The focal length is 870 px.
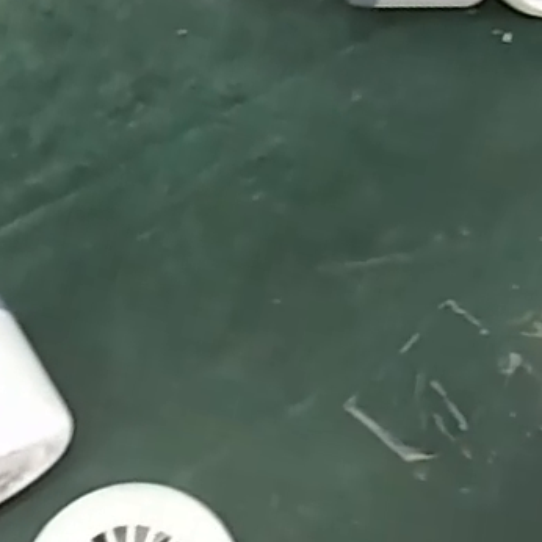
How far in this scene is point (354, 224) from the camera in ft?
1.06

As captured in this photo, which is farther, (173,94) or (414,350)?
(173,94)

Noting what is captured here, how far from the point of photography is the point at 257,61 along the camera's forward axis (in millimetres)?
349

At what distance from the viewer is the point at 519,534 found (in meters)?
0.28

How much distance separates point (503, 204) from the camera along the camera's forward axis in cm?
32.6

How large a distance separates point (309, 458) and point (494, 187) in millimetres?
125

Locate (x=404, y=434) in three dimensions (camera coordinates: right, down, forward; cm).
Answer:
(4.5, 5.6, 29.2)

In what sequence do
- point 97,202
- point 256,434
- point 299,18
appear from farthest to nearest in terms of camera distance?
point 299,18 → point 97,202 → point 256,434

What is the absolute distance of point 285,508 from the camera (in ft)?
0.94

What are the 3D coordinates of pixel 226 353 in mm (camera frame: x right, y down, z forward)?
(-15, 29, 304)

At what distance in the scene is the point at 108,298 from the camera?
309mm

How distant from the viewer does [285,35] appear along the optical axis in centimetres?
35.3

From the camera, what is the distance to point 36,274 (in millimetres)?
312

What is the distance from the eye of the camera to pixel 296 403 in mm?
298

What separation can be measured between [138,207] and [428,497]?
0.478 ft

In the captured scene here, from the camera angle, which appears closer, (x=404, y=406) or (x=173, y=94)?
(x=404, y=406)

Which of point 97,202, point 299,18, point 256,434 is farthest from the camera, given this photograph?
point 299,18

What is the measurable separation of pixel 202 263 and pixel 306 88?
85 mm

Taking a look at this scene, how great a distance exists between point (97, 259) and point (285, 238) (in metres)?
0.07

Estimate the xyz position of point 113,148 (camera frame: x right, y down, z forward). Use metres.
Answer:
(-0.059, -0.046, 0.333)

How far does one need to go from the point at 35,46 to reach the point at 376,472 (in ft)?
0.69

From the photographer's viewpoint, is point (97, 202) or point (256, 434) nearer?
point (256, 434)

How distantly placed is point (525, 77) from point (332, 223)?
102mm
